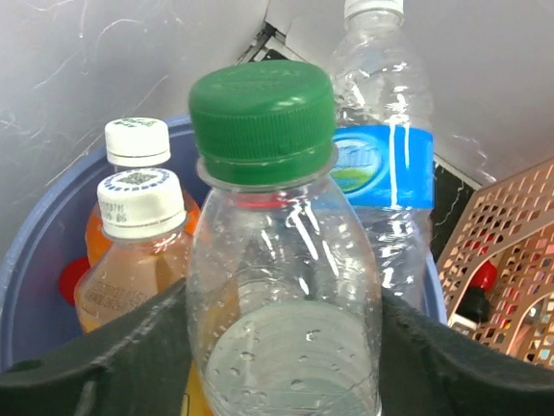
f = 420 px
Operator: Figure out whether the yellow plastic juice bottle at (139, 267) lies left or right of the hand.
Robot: Left.
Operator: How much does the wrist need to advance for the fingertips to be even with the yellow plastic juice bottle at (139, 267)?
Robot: 1.5 cm.
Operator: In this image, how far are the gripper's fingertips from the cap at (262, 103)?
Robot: 7.5 cm.
